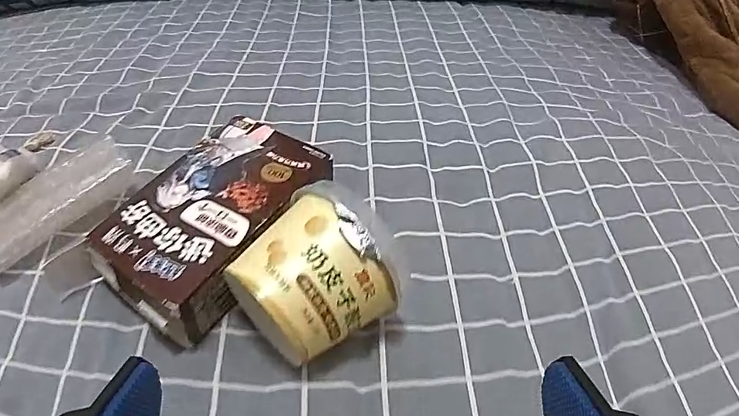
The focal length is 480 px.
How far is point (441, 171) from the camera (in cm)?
38.8
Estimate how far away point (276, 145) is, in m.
0.319
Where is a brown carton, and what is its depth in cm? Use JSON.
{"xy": [165, 250], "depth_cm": 25.5}
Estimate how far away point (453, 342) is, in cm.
27.9
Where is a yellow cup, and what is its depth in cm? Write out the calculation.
Position in the image: (320, 275)
Edges: (275, 222), (362, 326)
Size in the image = √((362 − 275)² + (326 − 222)²) = 136 px
Actual size ≈ 7.0 cm
Depth = focal length × actual size ÷ size in the image = 480 × 7.0 ÷ 136 = 24.7 cm
